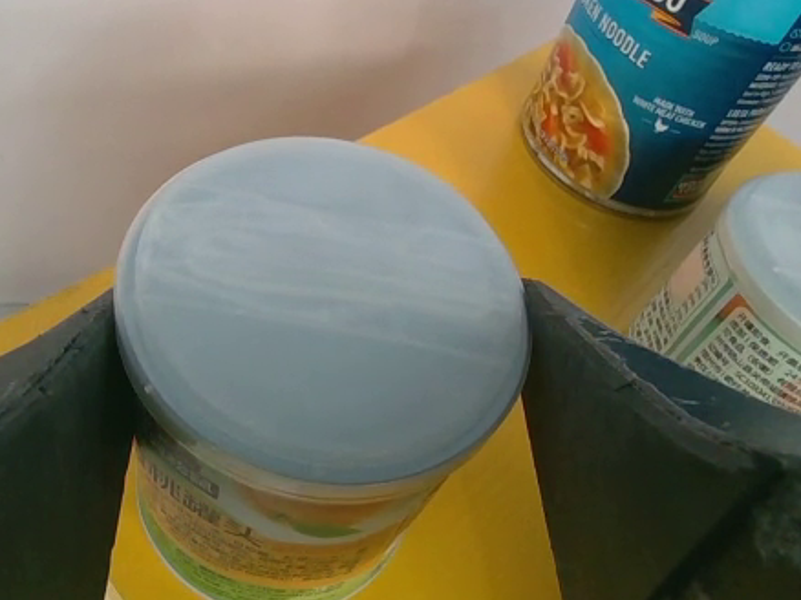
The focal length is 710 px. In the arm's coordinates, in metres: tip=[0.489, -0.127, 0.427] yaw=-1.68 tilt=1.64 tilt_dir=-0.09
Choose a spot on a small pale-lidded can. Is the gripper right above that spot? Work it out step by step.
Small pale-lidded can: pixel (319, 304)
Spot straight below the gripper: (331, 302)
Error right in the image ≈ -0.006 m
Error up in the image ≈ -0.018 m
Image right, in the arm's axes = (cos(yaw), sin(yaw)) = (cos(-1.68), sin(-1.68)) = (-0.109, -0.994)
Image up, in the arm's axes = (-sin(yaw), cos(yaw)) = (0.994, -0.109)
Move = error right × image right + error up × image up = -0.006 × (-0.109, -0.994) + (-0.018) × (0.994, -0.109) = (-0.017, 0.008) m
New position = tip + move = (0.489, -0.127) + (-0.017, 0.008) = (0.472, -0.119) m
Distance to move = √((-0.017)² + 0.008²) = 0.019 m
Lined up (within 0.02 m)? 0.019 < 0.02, so yes
